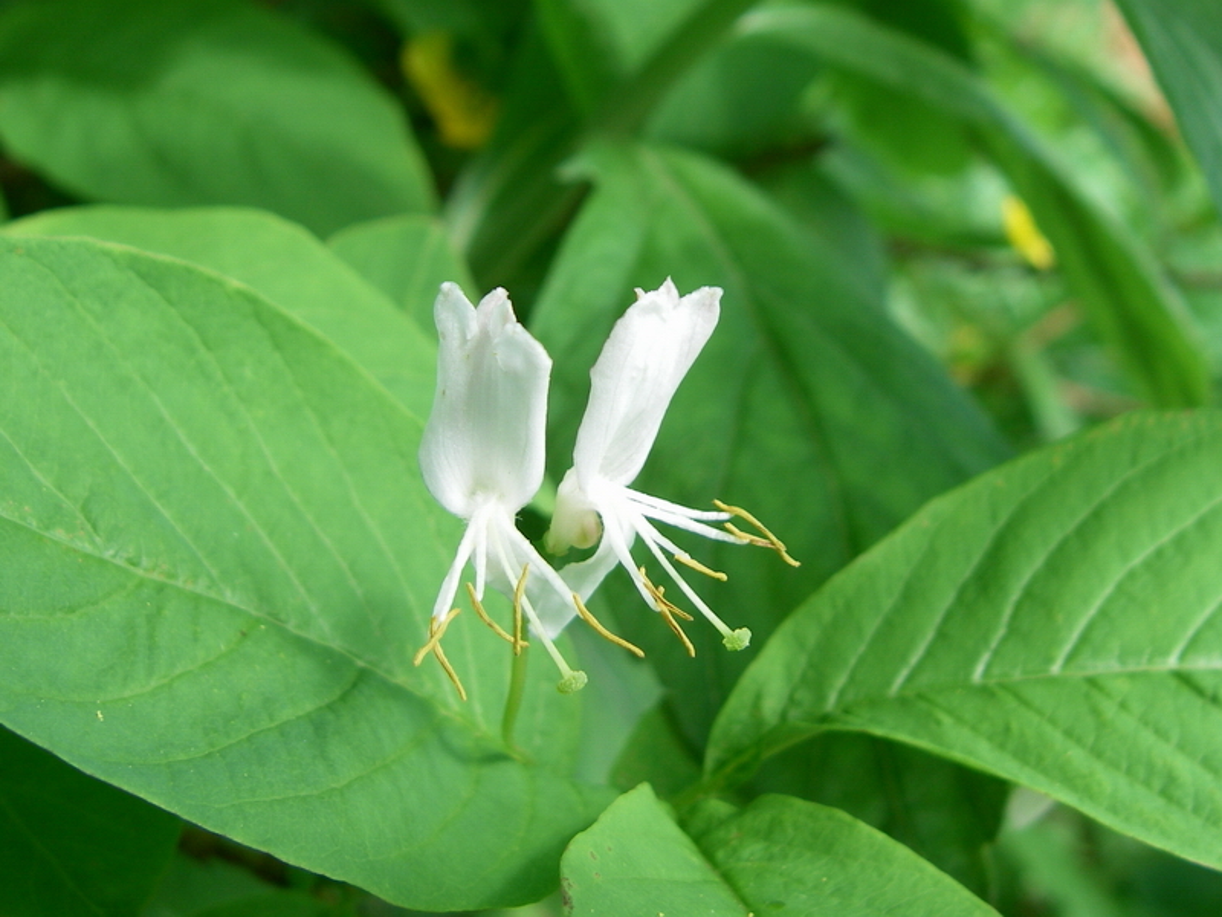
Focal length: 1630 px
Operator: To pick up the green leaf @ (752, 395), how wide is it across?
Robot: 1.3 inches
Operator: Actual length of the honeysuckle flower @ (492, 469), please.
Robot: 0.9 inches
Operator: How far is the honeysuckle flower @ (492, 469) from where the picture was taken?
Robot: 3.5 inches
